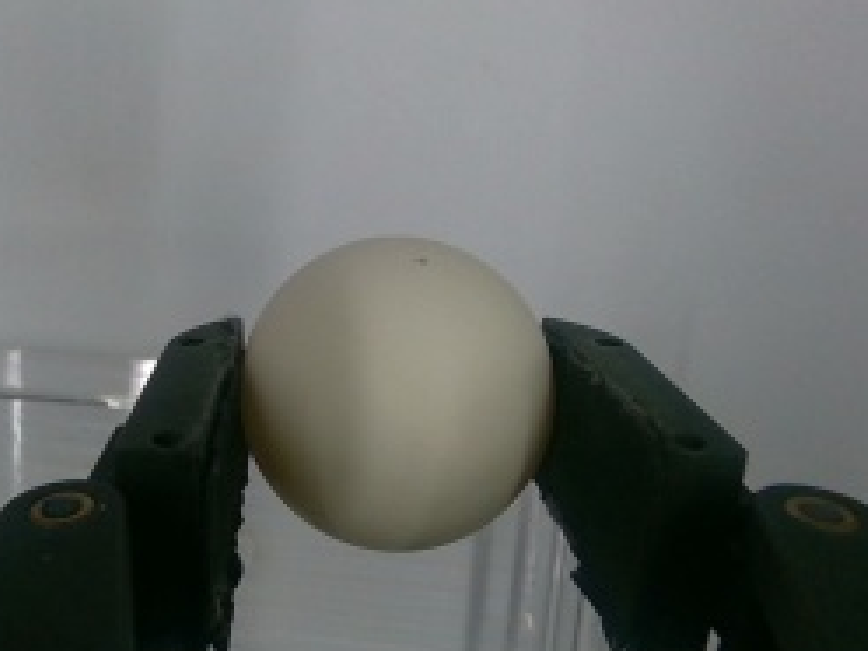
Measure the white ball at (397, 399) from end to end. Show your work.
Physical size: about 3.4 cm
Endpoints: (397, 239), (397, 547)
Apparent size = 547 - 239 = 308 px
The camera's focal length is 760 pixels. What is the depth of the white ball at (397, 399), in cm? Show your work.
Depth = focal length * physical size / apparent size = 760 * 3.4 / 308 = 8.4 cm
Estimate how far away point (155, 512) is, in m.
0.065
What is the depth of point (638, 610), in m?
0.065
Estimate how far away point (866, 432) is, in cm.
27.1
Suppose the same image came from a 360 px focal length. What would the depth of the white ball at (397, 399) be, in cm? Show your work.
Depth = focal length * physical size / apparent size = 360 * 3.4 / 308 = 4.0 cm
